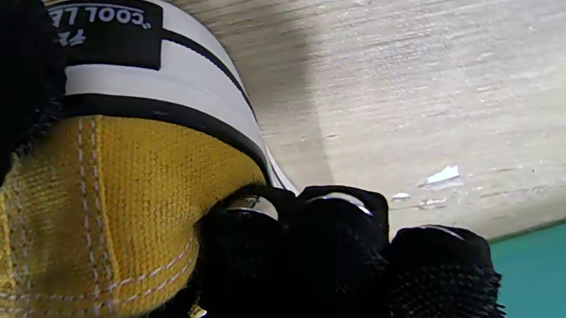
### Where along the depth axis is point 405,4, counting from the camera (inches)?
4.1 in

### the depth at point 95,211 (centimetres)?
7.1 cm

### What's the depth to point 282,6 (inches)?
3.9 in

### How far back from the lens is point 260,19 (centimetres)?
10.1 cm

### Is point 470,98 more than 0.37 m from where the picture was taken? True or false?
false

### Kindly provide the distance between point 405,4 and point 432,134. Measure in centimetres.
7.5 cm

